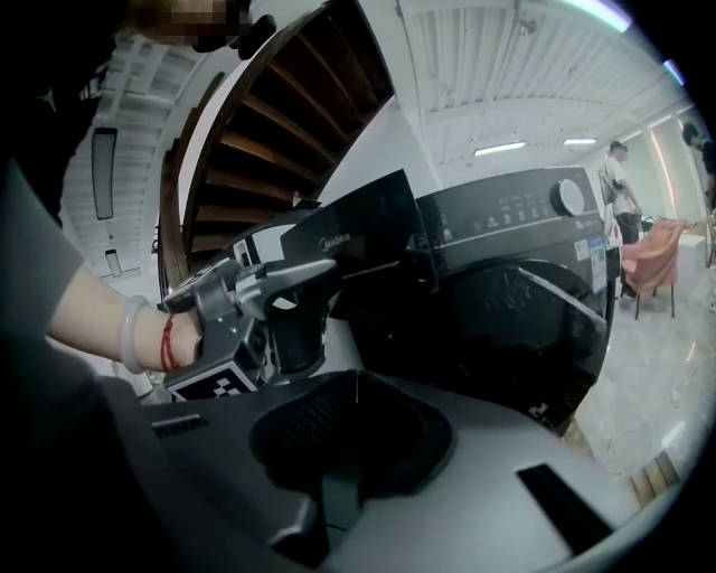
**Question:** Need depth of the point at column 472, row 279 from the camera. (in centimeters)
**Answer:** 22.6 cm.

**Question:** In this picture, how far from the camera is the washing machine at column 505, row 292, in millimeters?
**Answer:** 202 mm.

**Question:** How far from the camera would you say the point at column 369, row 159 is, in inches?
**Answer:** 60.7 in.

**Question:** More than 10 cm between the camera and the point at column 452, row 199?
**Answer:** Yep.

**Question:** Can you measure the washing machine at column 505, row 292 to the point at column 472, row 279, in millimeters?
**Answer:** 53 mm.

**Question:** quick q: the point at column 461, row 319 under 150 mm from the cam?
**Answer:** Nope.

